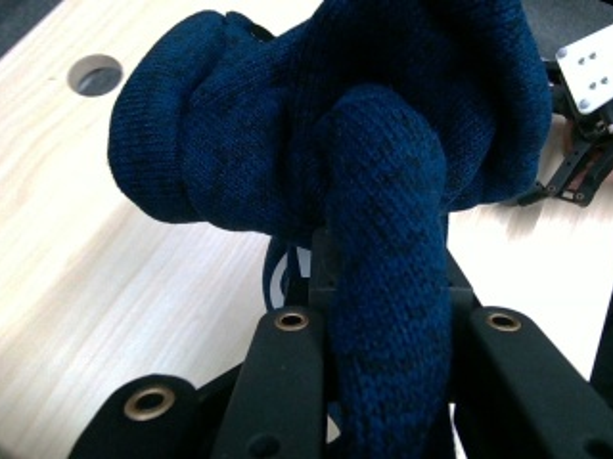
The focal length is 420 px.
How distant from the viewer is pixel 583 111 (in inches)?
10.81

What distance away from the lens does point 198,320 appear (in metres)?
0.33

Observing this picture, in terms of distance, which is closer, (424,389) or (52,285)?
(424,389)

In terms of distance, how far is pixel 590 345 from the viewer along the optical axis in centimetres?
33.2

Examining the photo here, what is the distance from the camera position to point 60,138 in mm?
388

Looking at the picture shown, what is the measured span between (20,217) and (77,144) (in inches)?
3.08

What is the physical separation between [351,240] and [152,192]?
0.08 m

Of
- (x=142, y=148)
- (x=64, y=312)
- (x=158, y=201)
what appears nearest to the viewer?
(x=142, y=148)

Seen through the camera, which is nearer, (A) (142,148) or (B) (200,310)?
(A) (142,148)

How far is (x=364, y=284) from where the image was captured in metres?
0.07

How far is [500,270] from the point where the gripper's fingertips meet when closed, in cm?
28.7

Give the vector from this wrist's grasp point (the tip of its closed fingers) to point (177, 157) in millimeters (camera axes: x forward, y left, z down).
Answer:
(12, 55, -29)

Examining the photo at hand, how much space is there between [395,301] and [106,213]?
34.8cm

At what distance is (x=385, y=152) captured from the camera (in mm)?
74

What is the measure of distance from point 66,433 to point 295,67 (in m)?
0.33

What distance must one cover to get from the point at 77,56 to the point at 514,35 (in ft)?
1.49

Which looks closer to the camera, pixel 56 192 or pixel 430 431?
pixel 430 431

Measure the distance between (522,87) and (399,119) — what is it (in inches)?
1.38

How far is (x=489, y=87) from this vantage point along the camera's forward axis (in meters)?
0.10

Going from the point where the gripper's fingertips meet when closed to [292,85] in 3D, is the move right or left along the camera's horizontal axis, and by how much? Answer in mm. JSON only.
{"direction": "left", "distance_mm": 21}

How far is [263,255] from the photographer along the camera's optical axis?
1.155ft

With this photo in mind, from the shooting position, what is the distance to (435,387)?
6.7 centimetres

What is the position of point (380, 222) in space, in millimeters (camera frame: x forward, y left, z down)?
(72, -13, -1)

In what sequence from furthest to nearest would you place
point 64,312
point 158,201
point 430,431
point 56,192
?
point 56,192, point 64,312, point 158,201, point 430,431

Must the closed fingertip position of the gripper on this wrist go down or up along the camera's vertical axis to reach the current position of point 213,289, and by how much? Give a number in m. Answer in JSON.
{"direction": "down", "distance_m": 0.041}

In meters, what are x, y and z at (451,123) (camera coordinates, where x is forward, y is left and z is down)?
(0.106, -0.038, -0.028)

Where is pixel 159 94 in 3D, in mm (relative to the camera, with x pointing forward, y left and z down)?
(101, 35, -32)
